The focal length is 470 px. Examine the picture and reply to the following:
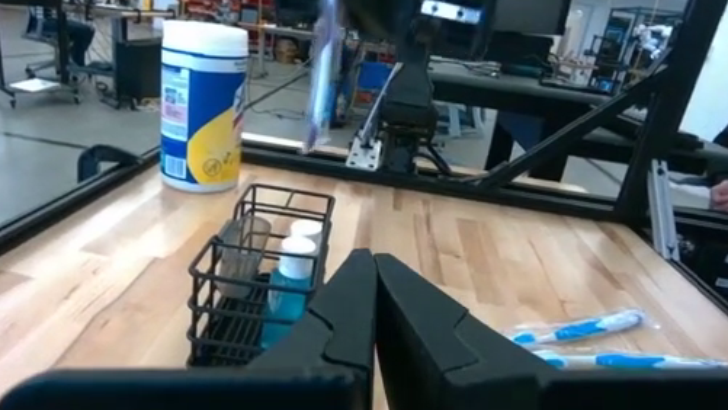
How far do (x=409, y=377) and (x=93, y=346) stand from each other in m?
0.240

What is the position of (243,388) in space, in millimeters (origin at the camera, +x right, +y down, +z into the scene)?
(-9, 14, 35)

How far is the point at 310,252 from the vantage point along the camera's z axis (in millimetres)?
221

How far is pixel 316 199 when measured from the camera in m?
0.472

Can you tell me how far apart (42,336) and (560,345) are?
0.316 m

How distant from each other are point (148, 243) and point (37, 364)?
12.6 centimetres

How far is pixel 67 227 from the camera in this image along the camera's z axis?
34.6 cm

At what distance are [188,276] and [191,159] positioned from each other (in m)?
0.140

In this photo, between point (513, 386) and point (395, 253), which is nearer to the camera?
point (513, 386)

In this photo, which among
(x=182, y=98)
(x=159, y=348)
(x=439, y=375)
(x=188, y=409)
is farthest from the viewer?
(x=182, y=98)

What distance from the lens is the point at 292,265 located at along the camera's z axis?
0.222 meters

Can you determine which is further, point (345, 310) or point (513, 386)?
point (345, 310)

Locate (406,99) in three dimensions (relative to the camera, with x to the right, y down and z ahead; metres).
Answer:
(0.042, -0.108, 0.483)

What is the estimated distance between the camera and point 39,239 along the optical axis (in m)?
0.327

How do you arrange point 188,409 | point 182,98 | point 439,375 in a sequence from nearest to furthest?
point 188,409
point 439,375
point 182,98

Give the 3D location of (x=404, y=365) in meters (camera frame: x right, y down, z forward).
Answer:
(0.006, 0.026, 0.078)

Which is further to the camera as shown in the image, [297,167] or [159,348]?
[297,167]

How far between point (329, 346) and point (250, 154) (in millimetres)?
493

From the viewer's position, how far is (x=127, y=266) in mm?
318

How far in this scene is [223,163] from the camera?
0.435 meters

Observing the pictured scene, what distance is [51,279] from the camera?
292 mm

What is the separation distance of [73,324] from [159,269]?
0.229 feet

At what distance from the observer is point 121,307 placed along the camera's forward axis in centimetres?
28.2
